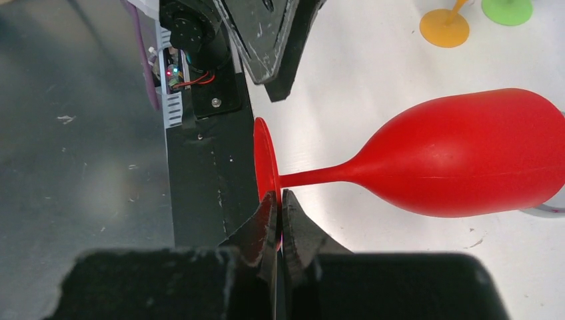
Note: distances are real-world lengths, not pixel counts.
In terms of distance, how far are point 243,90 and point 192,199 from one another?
0.178m

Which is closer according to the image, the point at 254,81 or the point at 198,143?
the point at 254,81

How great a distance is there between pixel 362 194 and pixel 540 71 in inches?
12.85

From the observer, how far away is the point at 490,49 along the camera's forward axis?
1.422 ft

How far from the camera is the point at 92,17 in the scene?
504 millimetres

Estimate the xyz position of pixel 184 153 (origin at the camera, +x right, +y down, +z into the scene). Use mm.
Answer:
(-139, -12, 405)

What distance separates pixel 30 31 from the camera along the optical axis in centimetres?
50.1

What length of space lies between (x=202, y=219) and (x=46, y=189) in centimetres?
23.3

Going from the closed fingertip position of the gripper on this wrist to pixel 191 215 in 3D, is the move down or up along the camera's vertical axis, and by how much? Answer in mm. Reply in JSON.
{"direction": "down", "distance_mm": 51}

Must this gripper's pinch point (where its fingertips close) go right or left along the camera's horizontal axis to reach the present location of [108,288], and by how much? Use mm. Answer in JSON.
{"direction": "left", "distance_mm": 17}

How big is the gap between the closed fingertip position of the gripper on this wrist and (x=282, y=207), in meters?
0.030

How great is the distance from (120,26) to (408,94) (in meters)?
0.489

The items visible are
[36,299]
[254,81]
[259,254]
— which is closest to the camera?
[259,254]

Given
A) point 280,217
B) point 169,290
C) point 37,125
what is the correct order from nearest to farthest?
point 169,290
point 280,217
point 37,125

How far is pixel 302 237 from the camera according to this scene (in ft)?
0.286

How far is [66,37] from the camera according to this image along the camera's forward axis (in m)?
0.492

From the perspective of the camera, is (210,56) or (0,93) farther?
(0,93)

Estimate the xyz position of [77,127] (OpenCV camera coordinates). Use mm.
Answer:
(-311, -54, 432)

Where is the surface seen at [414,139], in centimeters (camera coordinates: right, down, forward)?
(5.9, -1.1, 12.9)

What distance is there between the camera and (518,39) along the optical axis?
1.435 feet

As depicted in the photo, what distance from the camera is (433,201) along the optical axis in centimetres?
13.1

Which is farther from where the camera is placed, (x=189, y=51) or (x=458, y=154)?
(x=189, y=51)

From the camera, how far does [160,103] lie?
0.437m

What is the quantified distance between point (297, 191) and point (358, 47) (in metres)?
0.250

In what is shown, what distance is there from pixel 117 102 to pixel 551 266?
2.026 ft

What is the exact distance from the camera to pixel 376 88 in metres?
0.423

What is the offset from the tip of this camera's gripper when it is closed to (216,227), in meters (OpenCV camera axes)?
(-0.085, 0.065, 0.220)
